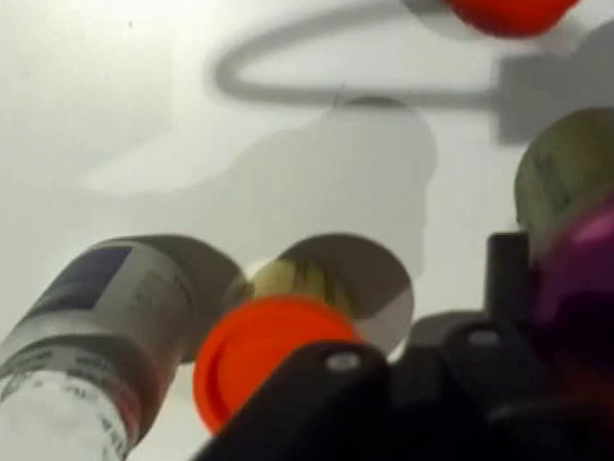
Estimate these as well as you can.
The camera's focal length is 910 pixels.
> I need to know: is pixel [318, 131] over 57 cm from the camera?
no
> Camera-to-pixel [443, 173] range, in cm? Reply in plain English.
30.5 cm.
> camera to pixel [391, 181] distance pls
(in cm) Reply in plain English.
Looks like 30.7 cm.
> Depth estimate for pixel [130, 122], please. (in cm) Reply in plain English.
Depth: 30.7 cm.
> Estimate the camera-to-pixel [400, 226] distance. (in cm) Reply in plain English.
The depth is 31.2 cm.
